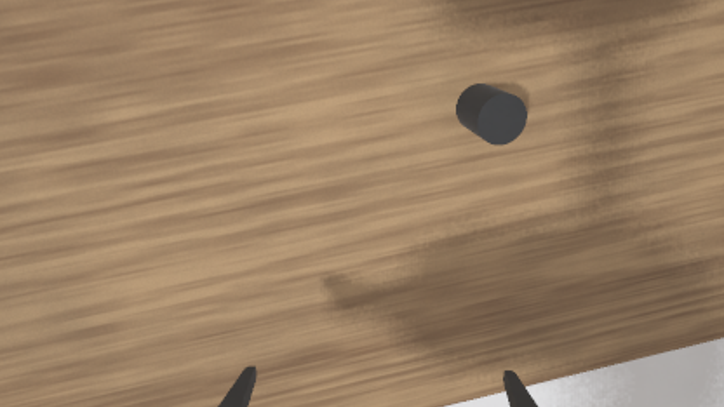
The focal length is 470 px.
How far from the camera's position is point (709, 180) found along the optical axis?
0.615 ft

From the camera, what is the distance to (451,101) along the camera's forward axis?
15.9 centimetres

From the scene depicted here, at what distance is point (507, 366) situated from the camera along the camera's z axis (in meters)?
0.210

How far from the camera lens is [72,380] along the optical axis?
17.9cm

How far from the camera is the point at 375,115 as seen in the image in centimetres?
15.7

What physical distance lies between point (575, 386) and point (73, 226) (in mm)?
222

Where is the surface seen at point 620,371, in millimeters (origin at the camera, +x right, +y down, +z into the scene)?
(124, 80, 223)

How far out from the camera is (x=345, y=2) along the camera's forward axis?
0.468 feet

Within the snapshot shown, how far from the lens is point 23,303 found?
164mm

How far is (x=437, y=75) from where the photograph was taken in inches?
6.11

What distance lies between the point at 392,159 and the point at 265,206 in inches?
1.84

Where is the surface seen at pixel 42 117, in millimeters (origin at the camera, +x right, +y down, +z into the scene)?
(-94, -26, 143)
